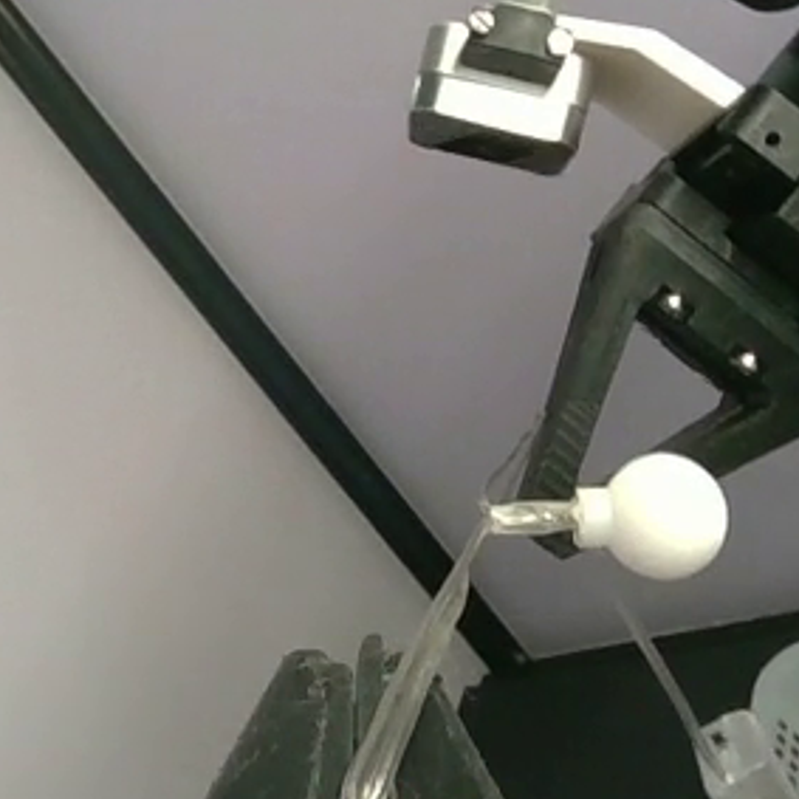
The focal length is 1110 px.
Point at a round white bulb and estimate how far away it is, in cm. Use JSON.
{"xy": [656, 518], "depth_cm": 25.3}
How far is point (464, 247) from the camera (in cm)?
88.7
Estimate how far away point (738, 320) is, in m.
0.248
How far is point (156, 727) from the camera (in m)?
0.803
